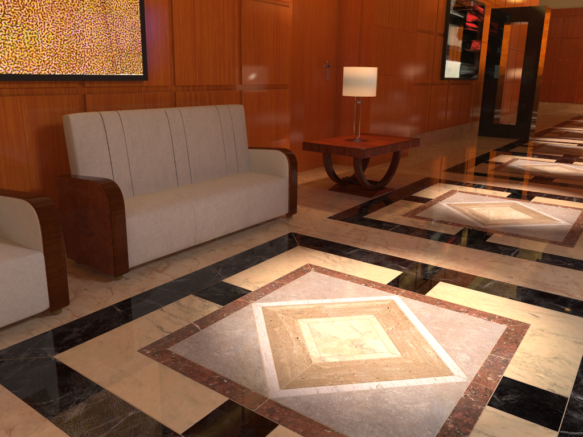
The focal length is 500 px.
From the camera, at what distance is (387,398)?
1.93m

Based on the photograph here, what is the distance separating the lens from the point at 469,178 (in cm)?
607

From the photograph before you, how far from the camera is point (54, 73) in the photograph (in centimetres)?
317

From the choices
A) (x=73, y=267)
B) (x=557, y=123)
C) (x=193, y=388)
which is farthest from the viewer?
(x=557, y=123)

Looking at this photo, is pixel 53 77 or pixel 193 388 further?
pixel 53 77

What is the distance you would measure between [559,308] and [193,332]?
1.93 metres

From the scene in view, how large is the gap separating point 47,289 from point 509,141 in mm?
9035

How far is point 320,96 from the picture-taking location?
6441 mm

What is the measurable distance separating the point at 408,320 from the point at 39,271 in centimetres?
181

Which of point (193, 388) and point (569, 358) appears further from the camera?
point (569, 358)

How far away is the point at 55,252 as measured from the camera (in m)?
2.45

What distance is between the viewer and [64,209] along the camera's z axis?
309cm

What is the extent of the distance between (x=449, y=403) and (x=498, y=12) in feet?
31.8

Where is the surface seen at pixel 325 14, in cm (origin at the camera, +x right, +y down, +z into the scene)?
(43, -228, 625)

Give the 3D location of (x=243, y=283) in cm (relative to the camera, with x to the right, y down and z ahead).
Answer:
(-28, 50, 296)

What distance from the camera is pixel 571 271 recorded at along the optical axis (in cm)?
323

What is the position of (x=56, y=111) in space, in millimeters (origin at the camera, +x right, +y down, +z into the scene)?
(-1526, -565, 3270)

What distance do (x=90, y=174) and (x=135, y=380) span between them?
1.58 m

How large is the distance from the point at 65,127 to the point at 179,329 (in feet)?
4.98

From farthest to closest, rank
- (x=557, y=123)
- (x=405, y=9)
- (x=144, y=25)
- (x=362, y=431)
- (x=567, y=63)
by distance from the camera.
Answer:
(x=567, y=63), (x=557, y=123), (x=405, y=9), (x=144, y=25), (x=362, y=431)

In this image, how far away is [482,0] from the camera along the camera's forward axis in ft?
32.7

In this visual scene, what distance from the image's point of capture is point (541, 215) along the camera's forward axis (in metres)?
4.50

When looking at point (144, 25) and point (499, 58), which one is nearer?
point (144, 25)
